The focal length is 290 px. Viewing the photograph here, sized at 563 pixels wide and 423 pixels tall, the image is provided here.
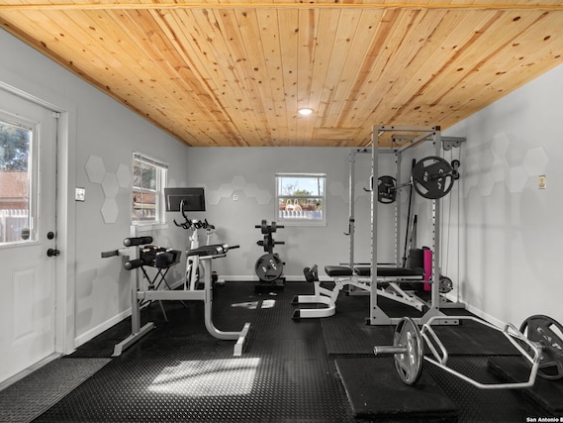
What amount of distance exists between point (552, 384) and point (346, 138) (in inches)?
146

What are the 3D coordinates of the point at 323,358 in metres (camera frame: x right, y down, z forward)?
(0.36, 1.25, 2.44)

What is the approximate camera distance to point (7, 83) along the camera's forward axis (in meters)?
2.07

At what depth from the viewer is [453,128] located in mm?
3888

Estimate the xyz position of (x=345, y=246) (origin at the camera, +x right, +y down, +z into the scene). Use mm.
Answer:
(1176, 627, 5180)

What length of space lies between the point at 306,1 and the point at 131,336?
3065 mm

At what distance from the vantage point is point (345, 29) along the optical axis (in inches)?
73.6

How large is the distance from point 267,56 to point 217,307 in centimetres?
302

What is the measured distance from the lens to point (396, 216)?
485cm

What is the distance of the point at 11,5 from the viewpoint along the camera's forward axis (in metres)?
1.78

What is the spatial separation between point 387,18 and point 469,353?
2682 millimetres

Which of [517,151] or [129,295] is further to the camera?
[129,295]

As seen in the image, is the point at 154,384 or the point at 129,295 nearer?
the point at 154,384

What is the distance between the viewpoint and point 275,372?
2.24 metres

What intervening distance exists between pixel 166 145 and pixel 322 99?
8.53ft

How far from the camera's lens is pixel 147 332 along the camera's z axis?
119 inches

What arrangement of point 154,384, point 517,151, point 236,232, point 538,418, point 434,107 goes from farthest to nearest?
1. point 236,232
2. point 434,107
3. point 517,151
4. point 154,384
5. point 538,418

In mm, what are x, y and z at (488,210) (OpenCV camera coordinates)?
(2339, -12, 3145)

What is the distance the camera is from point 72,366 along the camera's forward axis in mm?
2384

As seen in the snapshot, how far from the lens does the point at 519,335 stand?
1855 millimetres

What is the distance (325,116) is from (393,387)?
292 centimetres

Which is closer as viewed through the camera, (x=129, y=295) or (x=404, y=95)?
(x=404, y=95)

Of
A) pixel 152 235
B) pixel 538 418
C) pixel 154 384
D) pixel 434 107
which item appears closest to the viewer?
pixel 538 418
